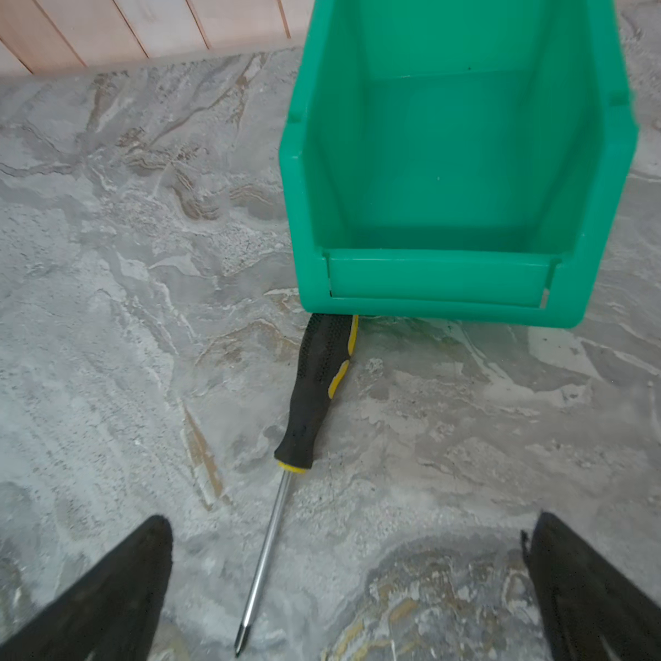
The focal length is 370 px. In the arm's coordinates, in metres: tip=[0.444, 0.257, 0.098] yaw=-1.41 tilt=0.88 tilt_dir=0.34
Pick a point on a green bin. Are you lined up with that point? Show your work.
Green bin: pixel (457, 147)
Where the gripper would land, going straight down: (386, 514)
Error right in the picture ≈ 0.053 m
Error up in the picture ≈ 0.188 m
Picture right, in the arm's axes = (cos(yaw), sin(yaw)) = (cos(-1.41), sin(-1.41)) = (0.160, -0.987)
Picture up, in the arm's axes = (-sin(yaw), cos(yaw)) = (0.987, 0.160)
Move = error right × picture right + error up × picture up = 0.053 × (0.160, -0.987) + 0.188 × (0.987, 0.160) = (0.194, -0.022) m
New position = tip + move = (0.444, 0.257) + (0.194, -0.022) = (0.638, 0.235) m
Length of the move = √(0.194² + (-0.022)²) = 0.195 m
Lined up (within 0.02 m)? 0.195 ≥ 0.02, so no
